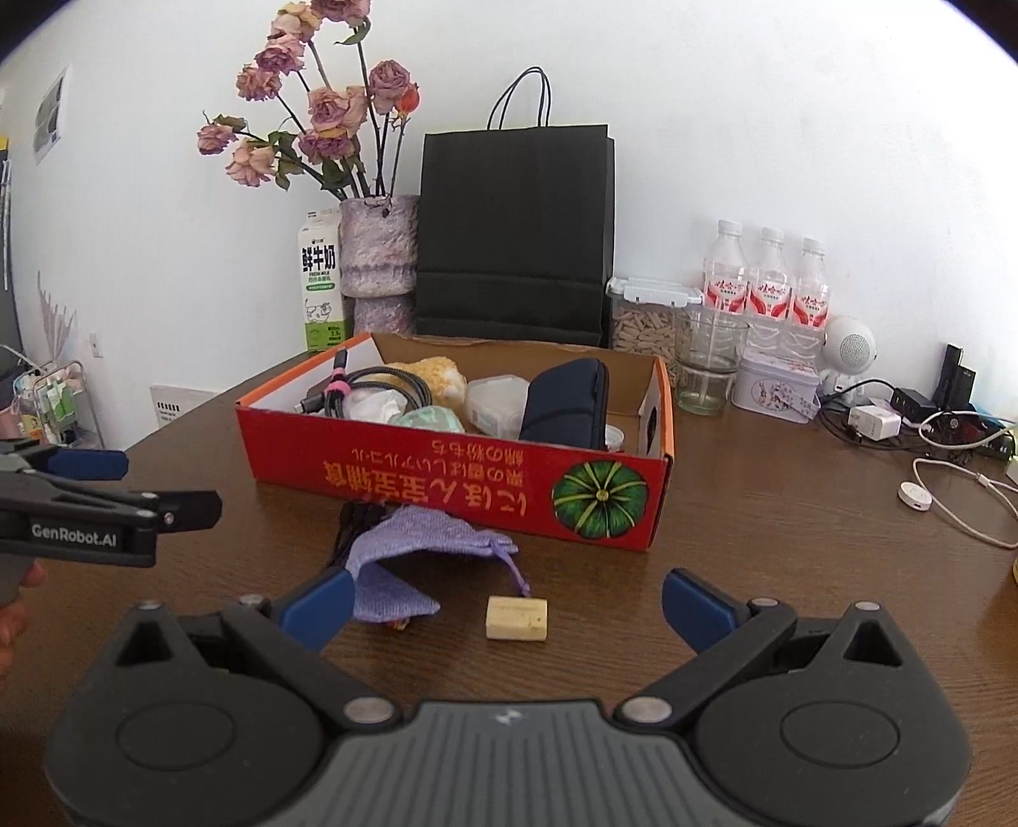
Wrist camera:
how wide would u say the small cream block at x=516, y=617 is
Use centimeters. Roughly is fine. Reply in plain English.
The real width of the small cream block at x=516, y=617 is roughly 3 cm.
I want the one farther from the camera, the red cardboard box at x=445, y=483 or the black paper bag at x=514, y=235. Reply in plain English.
Of the red cardboard box at x=445, y=483 and the black paper bag at x=514, y=235, the one farther from the camera is the black paper bag.
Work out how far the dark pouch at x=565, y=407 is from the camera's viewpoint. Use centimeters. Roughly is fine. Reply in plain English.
The distance between the lens and the dark pouch at x=565, y=407 is 34 cm.
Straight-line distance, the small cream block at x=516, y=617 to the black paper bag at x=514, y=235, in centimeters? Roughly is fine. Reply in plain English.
From the small cream block at x=516, y=617 to the black paper bag at x=514, y=235 it is 47 cm.
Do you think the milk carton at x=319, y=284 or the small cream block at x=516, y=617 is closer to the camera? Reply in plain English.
The milk carton at x=319, y=284 and the small cream block at x=516, y=617 differ in depth, and the closer of them is the small cream block.
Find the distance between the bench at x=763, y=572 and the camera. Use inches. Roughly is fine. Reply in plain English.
The camera is separated from the bench at x=763, y=572 by 11 in.
